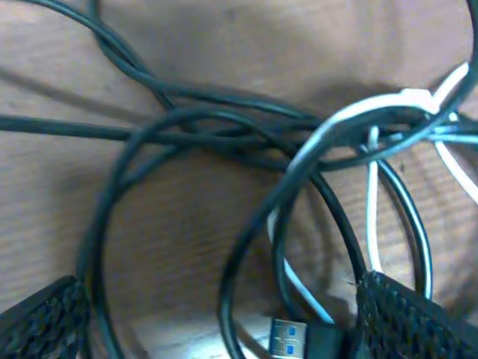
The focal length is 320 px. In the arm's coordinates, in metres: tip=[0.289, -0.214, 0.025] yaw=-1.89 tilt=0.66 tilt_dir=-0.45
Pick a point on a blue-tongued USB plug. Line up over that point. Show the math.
Blue-tongued USB plug: at (294, 337)
Where the gripper would land: (210, 281)
Gap right in the image: about 0.030 m
Gap up in the image: about -0.018 m
Image right, in the arm's axes = (cos(yaw), sin(yaw)) = (cos(-1.89), sin(-1.89)) = (-0.314, -0.949)
Image up, in the arm's axes = (-sin(yaw), cos(yaw)) = (0.949, -0.314)
Move = gap right * image right + gap up * image up = 0.030 * (-0.314, -0.949) + (-0.018) * (0.949, -0.314) = (-0.027, -0.023) m
Target = tip + move = (0.289, -0.214) + (-0.027, -0.023) = (0.262, -0.237) m
Length of the move = sqrt((-0.027)^2 + (-0.023)^2) = 0.035 m
Lined up before moving (within 0.02 m)? 0.035 >= 0.02, so no
